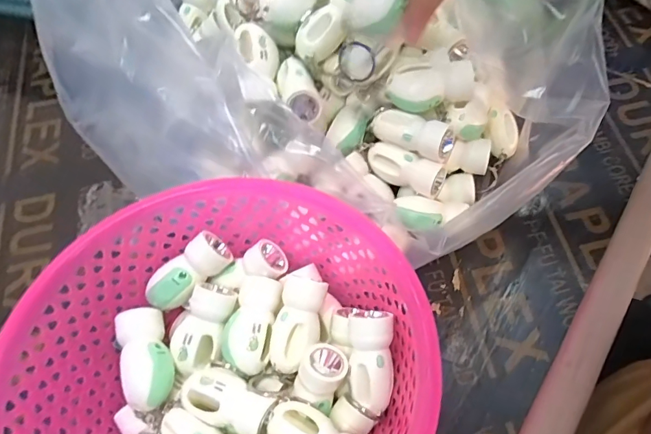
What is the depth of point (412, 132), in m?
0.351
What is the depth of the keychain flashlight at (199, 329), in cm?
31.2
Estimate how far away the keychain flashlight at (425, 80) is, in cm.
35.1
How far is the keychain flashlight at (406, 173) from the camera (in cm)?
37.2
